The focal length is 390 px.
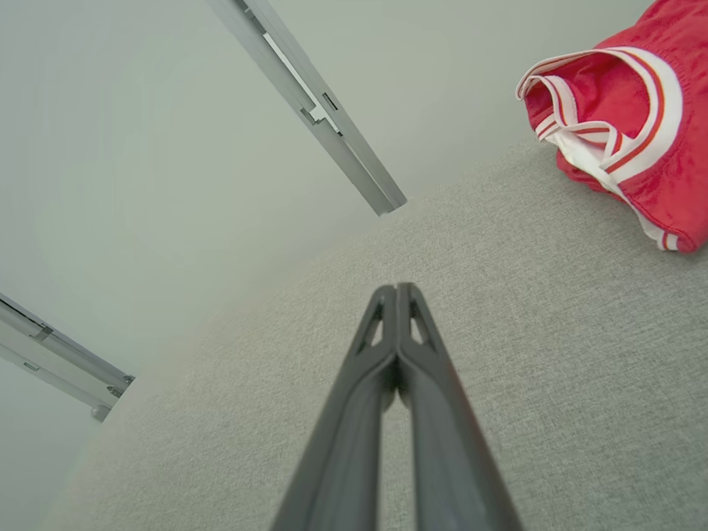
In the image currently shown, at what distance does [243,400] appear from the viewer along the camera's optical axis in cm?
38.1

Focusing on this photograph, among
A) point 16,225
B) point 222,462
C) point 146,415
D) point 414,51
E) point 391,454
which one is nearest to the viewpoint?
point 391,454

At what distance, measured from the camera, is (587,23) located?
57.8cm

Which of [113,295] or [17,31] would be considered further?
[113,295]

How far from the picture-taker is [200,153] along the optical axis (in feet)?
2.61

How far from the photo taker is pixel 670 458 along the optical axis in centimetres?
14.8

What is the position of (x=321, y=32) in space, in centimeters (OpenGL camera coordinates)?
(-5.4, 38.5, -63.7)

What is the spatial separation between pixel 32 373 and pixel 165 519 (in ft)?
3.57

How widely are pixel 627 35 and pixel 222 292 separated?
0.96m

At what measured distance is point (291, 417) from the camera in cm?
31.6

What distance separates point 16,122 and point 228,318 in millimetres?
649

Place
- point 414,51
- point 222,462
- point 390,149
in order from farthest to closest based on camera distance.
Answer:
point 390,149 > point 414,51 > point 222,462

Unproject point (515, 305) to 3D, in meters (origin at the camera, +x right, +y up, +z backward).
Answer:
(0.107, -0.027, -0.248)

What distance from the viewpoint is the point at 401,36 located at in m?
0.62

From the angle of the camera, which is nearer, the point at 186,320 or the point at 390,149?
the point at 390,149

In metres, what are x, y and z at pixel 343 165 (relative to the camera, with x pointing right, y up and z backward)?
(-0.019, 0.201, -0.783)

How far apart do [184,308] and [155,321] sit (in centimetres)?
11.2

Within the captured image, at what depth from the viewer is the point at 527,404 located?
20.1 cm

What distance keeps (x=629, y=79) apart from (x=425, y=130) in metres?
0.48

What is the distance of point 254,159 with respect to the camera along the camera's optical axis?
2.595ft

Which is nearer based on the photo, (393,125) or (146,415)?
(146,415)

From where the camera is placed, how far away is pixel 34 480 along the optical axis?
4.000ft
